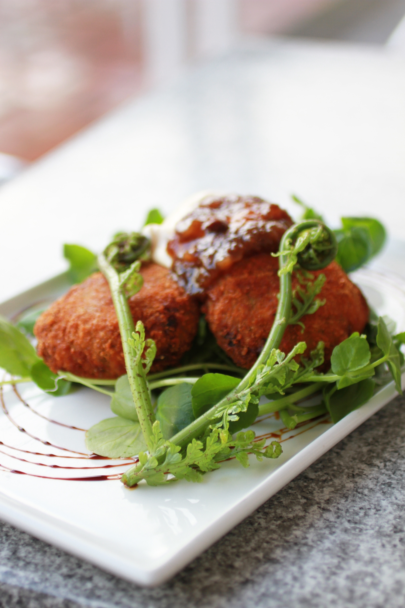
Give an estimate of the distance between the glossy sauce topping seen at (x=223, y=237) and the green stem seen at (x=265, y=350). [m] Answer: Around 0.069 meters, point to point.
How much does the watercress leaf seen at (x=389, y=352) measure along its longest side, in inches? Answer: I'd put the watercress leaf seen at (x=389, y=352) at 1.1 inches.
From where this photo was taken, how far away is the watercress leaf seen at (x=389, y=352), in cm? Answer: About 34.7 centimeters.
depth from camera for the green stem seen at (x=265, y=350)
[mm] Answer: I'd estimate 337 millimeters.
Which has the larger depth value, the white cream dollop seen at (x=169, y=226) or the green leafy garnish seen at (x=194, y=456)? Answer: I'd go with the white cream dollop.
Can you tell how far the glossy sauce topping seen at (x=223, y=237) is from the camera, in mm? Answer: The camera is 388 millimeters from the glossy sauce topping seen at (x=223, y=237).
